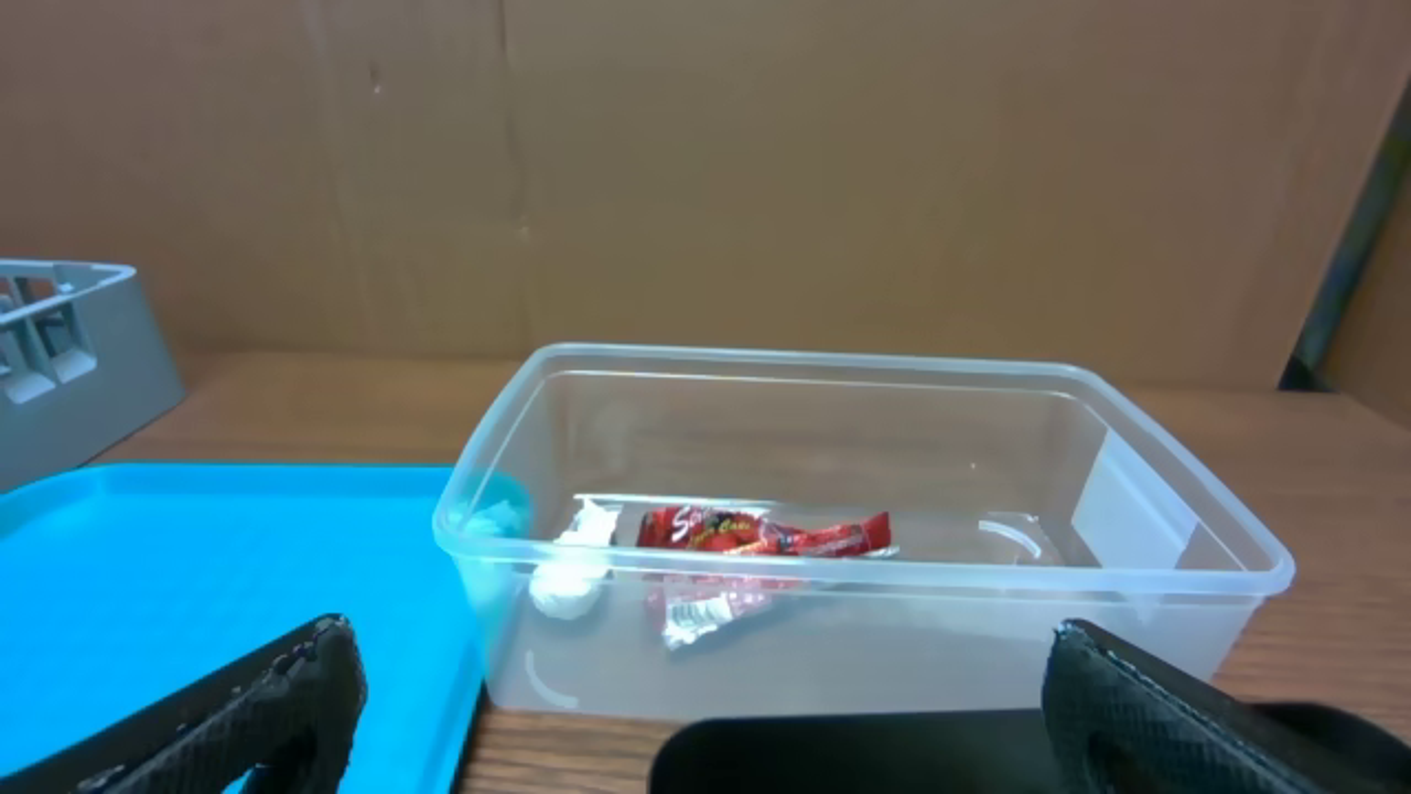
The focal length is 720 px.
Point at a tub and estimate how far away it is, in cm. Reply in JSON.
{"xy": [858, 387], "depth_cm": 41.4}
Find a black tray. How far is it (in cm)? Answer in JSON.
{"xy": [885, 757], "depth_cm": 25.7}
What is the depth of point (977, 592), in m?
0.246
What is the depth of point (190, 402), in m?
0.552
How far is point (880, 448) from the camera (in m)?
0.428
